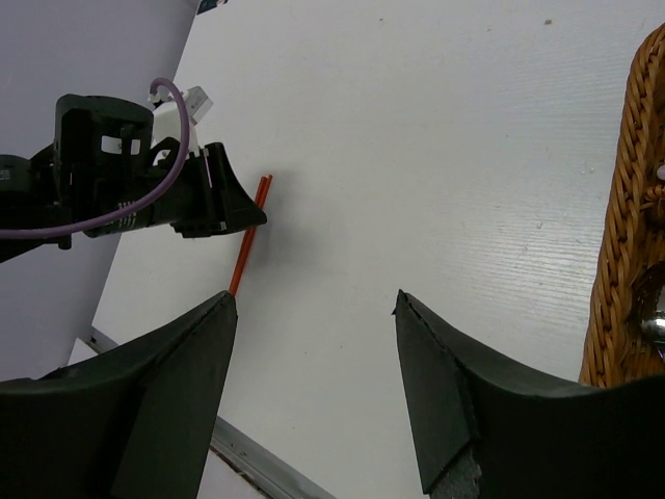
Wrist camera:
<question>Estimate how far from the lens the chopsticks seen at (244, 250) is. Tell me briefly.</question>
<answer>In this image, the depth of the chopsticks seen at (244, 250) is roughly 0.547 m.</answer>
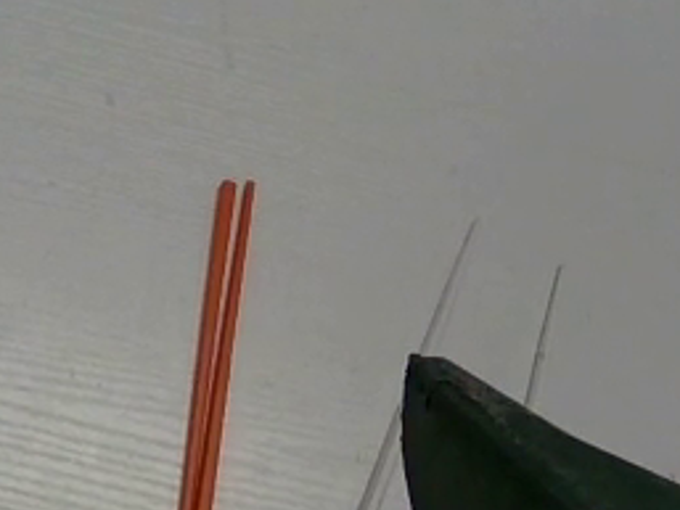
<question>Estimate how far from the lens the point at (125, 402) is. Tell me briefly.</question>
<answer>In this image, the depth of the point at (125, 402) is roughly 0.404 m.</answer>
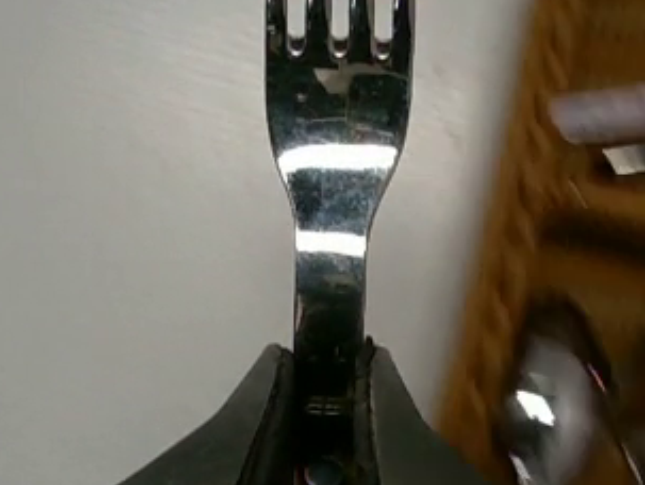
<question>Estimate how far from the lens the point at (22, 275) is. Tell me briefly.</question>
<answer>In this image, the depth of the point at (22, 275) is roughly 0.322 m.</answer>
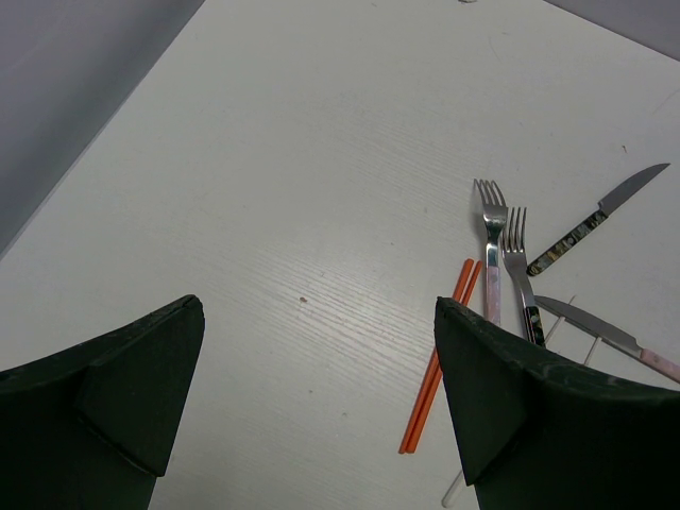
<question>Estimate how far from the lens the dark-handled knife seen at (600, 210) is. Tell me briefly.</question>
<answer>In this image, the depth of the dark-handled knife seen at (600, 210) is roughly 0.438 m.</answer>
